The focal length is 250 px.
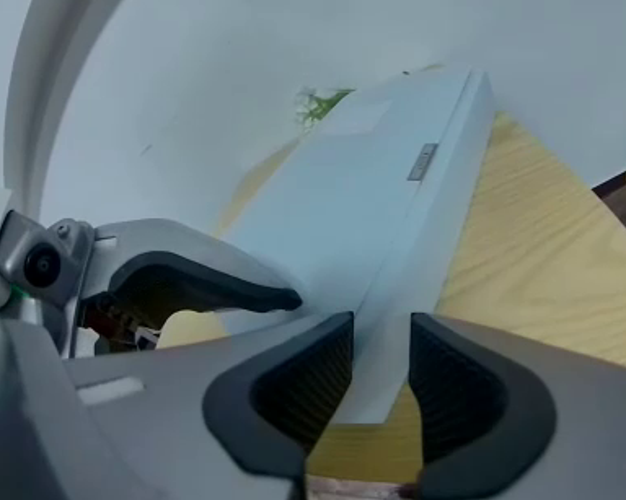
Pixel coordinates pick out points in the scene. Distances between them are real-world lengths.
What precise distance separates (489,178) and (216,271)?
217 millimetres

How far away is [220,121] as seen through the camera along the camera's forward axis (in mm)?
594

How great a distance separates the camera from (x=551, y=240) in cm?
11.5

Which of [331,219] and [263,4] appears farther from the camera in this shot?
[263,4]

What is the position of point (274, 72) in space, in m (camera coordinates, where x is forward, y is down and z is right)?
(0.478, -0.388, -0.108)

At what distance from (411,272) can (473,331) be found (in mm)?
55

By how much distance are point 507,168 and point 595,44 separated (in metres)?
0.643

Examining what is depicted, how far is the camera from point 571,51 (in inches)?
9.67

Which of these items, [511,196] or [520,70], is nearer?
[511,196]

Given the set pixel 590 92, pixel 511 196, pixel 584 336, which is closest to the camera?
pixel 584 336

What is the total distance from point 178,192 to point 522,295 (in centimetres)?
93.3

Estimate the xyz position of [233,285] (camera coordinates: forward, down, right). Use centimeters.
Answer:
(13.9, 2.0, -4.3)

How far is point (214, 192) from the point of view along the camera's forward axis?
785 millimetres

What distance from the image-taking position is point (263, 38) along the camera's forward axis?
0.424 metres

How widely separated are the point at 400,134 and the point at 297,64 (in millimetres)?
430

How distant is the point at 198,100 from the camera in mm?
559

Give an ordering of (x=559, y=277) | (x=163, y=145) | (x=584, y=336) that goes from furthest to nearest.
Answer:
1. (x=163, y=145)
2. (x=559, y=277)
3. (x=584, y=336)

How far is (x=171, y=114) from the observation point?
0.601 metres

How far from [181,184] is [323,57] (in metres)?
0.596

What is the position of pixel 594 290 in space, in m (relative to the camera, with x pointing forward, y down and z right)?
(0.085, 0.034, 0.155)

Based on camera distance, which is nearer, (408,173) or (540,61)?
(408,173)

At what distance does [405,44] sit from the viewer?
0.373 m

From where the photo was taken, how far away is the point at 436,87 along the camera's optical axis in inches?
7.23
